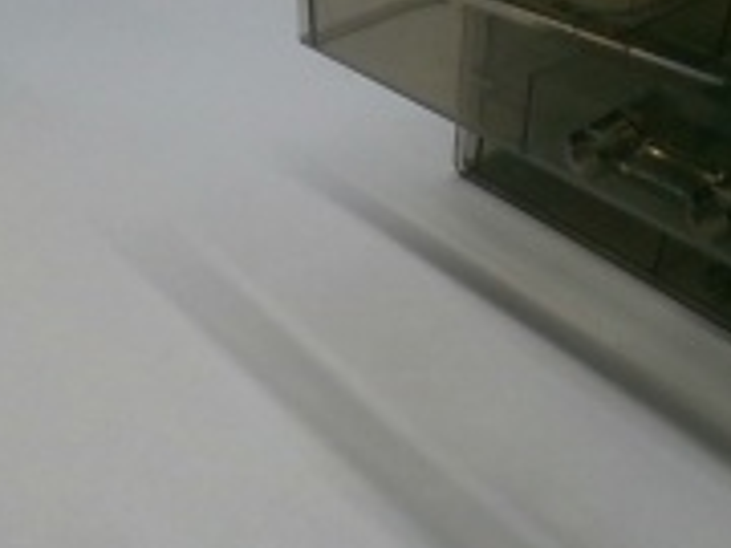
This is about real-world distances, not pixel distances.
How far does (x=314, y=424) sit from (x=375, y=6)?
100 mm

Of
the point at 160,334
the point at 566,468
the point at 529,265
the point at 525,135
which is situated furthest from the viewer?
the point at 529,265

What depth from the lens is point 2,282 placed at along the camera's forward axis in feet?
0.859

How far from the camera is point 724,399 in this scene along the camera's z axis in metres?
0.232

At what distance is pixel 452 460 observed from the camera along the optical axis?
211 millimetres

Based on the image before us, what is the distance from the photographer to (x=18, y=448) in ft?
0.682

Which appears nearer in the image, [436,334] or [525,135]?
[525,135]

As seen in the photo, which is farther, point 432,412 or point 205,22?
point 205,22

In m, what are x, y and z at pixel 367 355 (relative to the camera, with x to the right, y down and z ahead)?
(0.000, 0.022, 0.240)

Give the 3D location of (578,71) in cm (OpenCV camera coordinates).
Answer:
(3.8, -3.6, 16.9)

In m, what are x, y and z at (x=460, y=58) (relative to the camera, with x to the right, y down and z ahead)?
(0.019, -0.044, 0.192)

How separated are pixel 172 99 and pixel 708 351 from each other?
22.6 cm

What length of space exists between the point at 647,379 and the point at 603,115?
9.4 cm

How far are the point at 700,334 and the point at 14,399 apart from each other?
0.608 feet

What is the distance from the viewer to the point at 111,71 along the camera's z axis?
0.384m

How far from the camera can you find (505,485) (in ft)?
0.675

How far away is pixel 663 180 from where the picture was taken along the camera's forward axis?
0.512ft

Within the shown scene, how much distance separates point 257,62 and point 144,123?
0.227 ft

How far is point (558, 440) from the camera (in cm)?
21.8

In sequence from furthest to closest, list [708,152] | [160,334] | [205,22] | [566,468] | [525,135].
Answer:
[205,22] → [160,334] → [566,468] → [525,135] → [708,152]

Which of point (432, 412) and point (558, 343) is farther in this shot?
point (558, 343)

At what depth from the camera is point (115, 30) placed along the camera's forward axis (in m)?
0.422

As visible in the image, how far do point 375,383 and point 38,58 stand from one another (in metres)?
0.255
